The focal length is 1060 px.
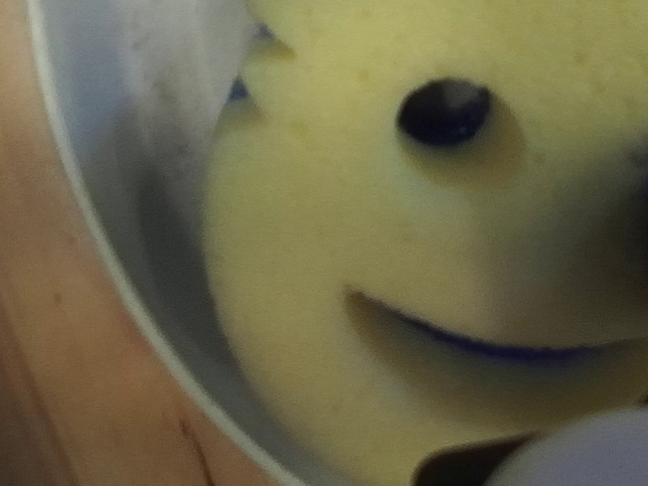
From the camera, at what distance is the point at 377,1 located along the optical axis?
14.1 centimetres

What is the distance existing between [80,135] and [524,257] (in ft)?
0.230

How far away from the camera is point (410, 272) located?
15.8 centimetres

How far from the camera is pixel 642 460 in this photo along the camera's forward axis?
0.246 ft

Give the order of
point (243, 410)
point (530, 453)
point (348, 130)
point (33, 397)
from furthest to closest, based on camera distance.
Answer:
point (33, 397)
point (243, 410)
point (348, 130)
point (530, 453)

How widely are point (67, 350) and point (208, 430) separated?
33 mm

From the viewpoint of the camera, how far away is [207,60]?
0.179 meters

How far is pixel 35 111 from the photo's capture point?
0.186 metres

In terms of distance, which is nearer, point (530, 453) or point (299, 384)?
point (530, 453)

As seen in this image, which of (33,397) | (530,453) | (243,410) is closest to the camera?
(530,453)

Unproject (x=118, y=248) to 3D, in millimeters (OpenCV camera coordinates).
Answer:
(-33, 1, 169)

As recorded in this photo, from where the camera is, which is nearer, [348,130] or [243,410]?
[348,130]

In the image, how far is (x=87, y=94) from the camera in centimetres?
16.5

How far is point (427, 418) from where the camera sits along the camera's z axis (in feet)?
0.549

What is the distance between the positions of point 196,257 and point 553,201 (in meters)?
0.066

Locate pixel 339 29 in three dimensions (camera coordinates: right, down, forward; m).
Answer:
(0.002, -0.029, 0.142)

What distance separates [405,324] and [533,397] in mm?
23

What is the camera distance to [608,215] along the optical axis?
0.499ft

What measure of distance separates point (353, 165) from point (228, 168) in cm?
1.8

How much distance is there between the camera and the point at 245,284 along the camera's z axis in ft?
0.523

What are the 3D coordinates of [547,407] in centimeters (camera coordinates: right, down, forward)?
(3.5, 2.6, 16.7)

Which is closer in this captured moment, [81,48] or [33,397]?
[81,48]

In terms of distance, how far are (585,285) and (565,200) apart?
0.015 metres
